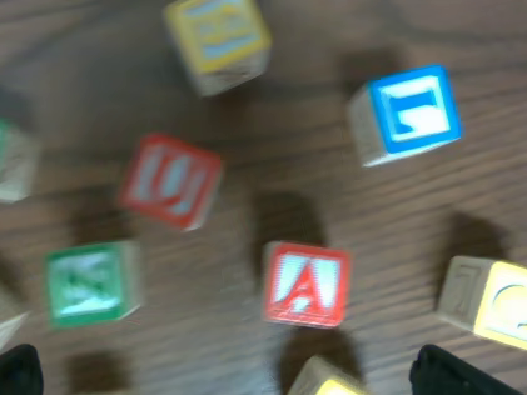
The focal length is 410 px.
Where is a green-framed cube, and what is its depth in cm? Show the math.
Location: (93, 270)
Opposite edges: (90, 245), (98, 321)
Apparent size = √((98 - 90)² + (321 - 245)²) = 76 px
Real size ≈ 2.9 cm
Distance from the camera = focal length · real size / apparent size = 410 · 2.9 / 76 = 15.6 cm
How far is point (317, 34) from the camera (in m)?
0.188
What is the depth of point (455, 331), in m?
0.185
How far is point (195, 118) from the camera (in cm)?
18.8
